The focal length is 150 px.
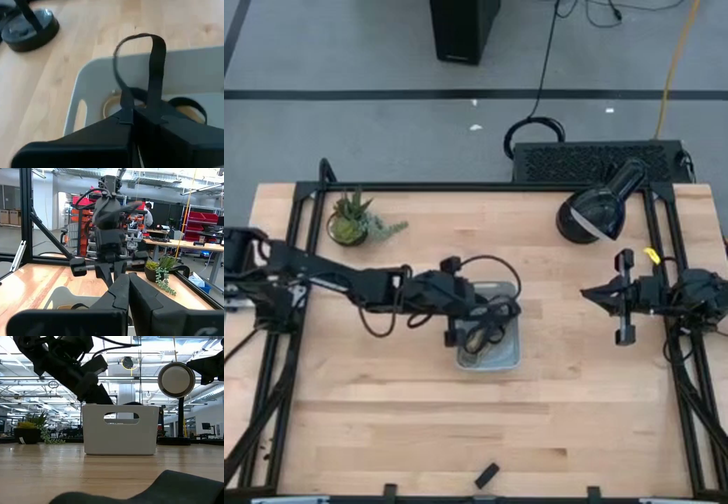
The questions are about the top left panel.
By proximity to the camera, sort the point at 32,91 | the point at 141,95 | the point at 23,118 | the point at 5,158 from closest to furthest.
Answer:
the point at 141,95 → the point at 5,158 → the point at 23,118 → the point at 32,91

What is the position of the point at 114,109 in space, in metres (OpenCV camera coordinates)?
(0.004, 0.034, 0.205)

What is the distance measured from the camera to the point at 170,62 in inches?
6.24

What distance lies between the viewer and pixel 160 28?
289mm

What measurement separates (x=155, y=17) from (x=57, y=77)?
23.1 cm

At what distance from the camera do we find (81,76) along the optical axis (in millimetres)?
159

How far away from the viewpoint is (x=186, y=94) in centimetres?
20.1

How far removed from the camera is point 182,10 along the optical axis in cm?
30.5

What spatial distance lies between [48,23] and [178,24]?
0.27 meters

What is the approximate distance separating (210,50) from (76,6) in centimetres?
36.7

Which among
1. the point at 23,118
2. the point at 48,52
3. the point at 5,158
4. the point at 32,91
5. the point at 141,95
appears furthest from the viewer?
the point at 48,52

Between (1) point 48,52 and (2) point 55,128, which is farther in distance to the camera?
(1) point 48,52

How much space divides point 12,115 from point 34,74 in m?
0.08

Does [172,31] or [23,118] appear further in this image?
[172,31]

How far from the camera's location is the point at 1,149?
0.719 feet

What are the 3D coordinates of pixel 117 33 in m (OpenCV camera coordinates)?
(0.012, -0.102, 0.307)

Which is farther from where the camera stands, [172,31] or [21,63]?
[21,63]

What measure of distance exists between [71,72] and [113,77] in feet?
0.39

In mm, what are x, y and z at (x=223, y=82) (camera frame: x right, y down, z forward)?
(135, -1, 178)

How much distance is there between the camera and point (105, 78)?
181 mm

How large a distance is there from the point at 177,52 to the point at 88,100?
10.5cm

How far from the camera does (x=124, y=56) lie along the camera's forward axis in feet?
0.52

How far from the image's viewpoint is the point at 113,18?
0.34 m
